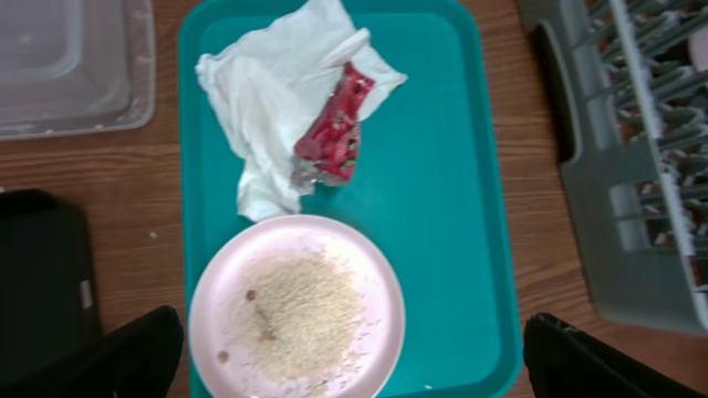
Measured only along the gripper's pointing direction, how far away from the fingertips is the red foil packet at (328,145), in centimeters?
23.3 centimeters from the fingertips.
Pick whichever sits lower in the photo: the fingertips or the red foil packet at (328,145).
The fingertips are lower in the photo.
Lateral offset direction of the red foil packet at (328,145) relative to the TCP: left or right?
The answer is left.
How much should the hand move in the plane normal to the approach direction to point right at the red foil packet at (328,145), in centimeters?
The gripper should go 2.4 centimeters left and 2.4 centimeters down.
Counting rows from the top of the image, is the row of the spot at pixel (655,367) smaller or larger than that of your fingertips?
The row number is larger for the spot at pixel (655,367).
